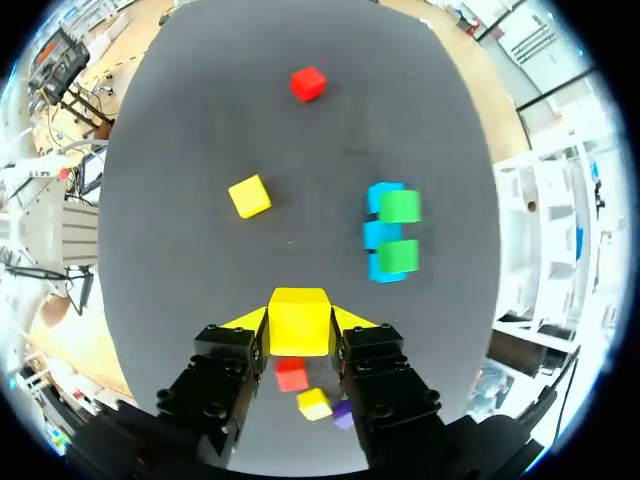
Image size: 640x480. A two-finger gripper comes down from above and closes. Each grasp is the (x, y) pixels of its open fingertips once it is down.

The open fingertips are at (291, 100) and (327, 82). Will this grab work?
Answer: Yes

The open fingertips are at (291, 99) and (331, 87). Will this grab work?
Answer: Yes

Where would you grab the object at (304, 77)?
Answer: [[281, 91], [333, 91]]

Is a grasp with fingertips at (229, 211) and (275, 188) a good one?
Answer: Yes

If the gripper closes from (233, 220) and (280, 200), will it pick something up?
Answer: Yes

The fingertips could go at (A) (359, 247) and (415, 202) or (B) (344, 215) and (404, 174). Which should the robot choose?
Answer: A

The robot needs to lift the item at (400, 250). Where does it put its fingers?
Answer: [[356, 235], [415, 233]]

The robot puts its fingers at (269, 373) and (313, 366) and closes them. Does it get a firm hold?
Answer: Yes

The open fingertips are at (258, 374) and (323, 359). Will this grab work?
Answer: Yes

